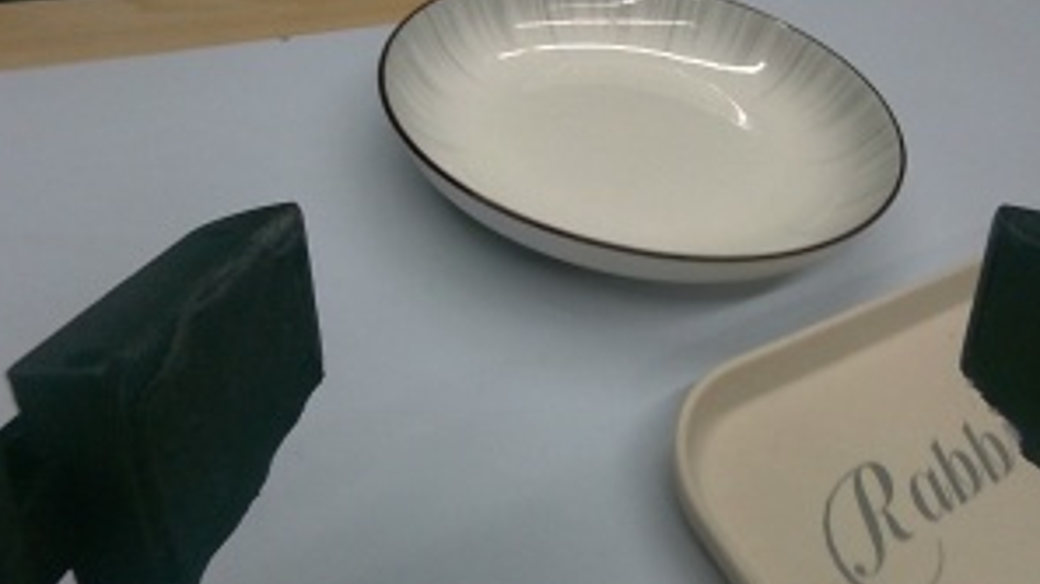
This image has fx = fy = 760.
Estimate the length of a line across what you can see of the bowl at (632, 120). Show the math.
Actual span ~ 17.5 cm
Edges: (379, 62), (895, 191)
Span in the image = sqrt((895 - 379)**2 + (191 - 62)**2) = 532 px
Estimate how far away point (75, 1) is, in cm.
35.7
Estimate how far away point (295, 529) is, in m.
0.170
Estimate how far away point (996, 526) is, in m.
0.193
